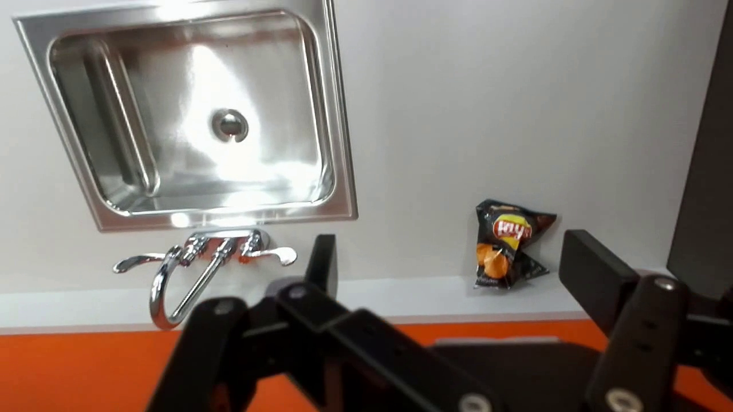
What's the distance to the steel sink seen at (343, 189) from the camera position? Round it.
70 cm
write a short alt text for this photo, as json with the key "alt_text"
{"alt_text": "a robot gripper over a pale countertop with a sink, a faucet and a small bag of chips"}
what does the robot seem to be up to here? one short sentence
it looks like it's getting ready to pick up the small snack bag from the counter.
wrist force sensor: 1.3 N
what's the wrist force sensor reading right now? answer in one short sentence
the wrist force sensor reads 1.3 N.
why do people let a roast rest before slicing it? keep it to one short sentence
resting helps the meat hold on to its juices when you cut it.
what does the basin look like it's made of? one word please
metal
What's the depth to the surface at (508, 47)? Round it.
59 cm
